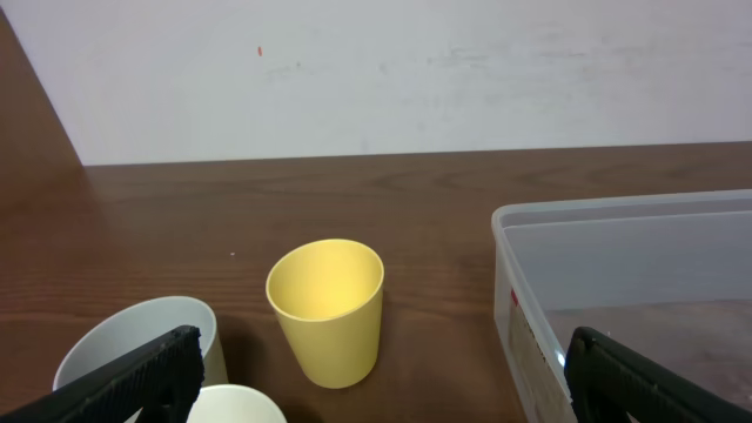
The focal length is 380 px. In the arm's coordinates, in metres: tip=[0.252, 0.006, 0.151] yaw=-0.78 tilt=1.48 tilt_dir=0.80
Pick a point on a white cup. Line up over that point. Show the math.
White cup: pixel (158, 315)
Going straight down, the gripper lands: below the picture
Offset right in the picture: about -0.148 m
Offset up in the picture: about 0.111 m
Picture right, in the arm's axes = (cos(yaw), sin(yaw)) = (cos(-0.78), sin(-0.78)) = (0.711, -0.703)
Picture up, in the arm's axes = (-sin(yaw), cos(yaw)) = (0.703, 0.711)
Move = offset right * picture right + offset up * picture up = -0.148 * (0.711, -0.703) + 0.111 * (0.703, 0.711) = (-0.027, 0.183) m
Target = tip + move = (0.252, 0.006) + (-0.027, 0.183) = (0.225, 0.189) m
Distance to move = sqrt((-0.027)^2 + 0.183^2) = 0.185 m
Already lined up (within 0.02 m)? 0.185 >= 0.02, so no
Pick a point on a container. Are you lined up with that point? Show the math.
Container: pixel (628, 266)
Going straight down, the gripper lands: below the picture
Offset right in the picture: about 0.190 m
Offset up in the picture: about 0.172 m
Picture right, in the arm's axes = (cos(yaw), sin(yaw)) = (cos(-0.78), sin(-0.78)) = (0.711, -0.703)
Picture up, in the arm's axes = (-sin(yaw), cos(yaw)) = (0.703, 0.711)
Move = offset right * picture right + offset up * picture up = 0.190 * (0.711, -0.703) + 0.172 * (0.703, 0.711) = (0.256, -0.011) m
Target = tip + move = (0.252, 0.006) + (0.256, -0.011) = (0.508, -0.005) m
Distance to move = sqrt(0.256^2 + (-0.011)^2) = 0.256 m
Lined up (within 0.02 m)? 0.256 >= 0.02, so no
